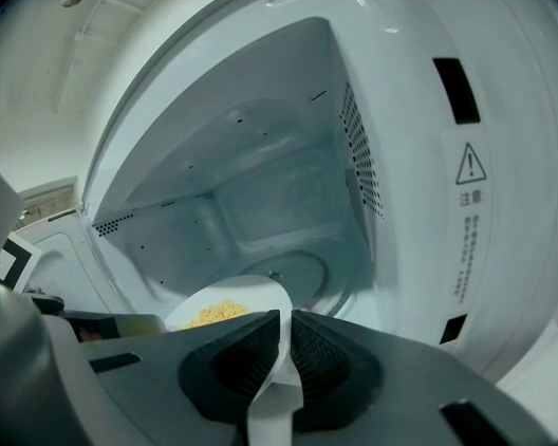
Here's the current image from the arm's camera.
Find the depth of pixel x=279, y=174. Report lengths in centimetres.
That's 31.8 centimetres.
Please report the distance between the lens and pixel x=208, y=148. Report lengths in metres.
Roughly 0.175 metres from the viewpoint.
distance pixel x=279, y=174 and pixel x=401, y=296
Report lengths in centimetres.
It comes to 30.0 centimetres.
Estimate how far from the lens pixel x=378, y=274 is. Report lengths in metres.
Approximately 0.104 metres.
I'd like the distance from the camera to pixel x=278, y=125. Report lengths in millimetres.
Maybe 176 millimetres.
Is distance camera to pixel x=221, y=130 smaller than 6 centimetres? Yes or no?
No.
